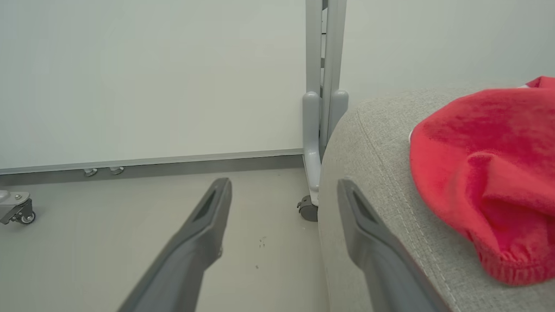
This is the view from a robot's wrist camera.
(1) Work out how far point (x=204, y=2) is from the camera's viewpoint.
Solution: 52.6 cm
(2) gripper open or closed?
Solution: It's open
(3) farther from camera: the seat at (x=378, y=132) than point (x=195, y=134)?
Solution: No
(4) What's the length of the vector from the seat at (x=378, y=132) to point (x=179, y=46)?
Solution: 47.1 cm
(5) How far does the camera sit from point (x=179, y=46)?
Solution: 56.9 cm
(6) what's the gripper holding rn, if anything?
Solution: Nothing is held between the gripper's fingers.
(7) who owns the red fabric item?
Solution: Can't tell from the photo
